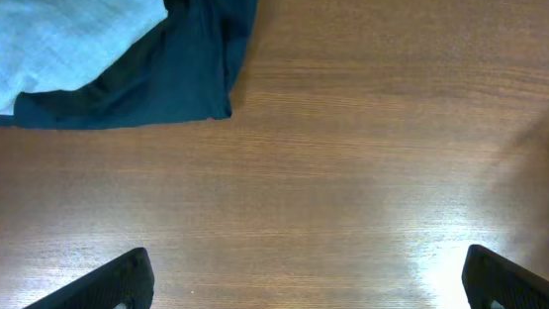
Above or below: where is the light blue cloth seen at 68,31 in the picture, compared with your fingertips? above
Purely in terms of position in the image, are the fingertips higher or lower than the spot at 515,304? higher
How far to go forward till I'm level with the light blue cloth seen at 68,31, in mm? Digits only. 174
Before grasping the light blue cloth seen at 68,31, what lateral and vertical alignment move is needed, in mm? 176 left / 48 up
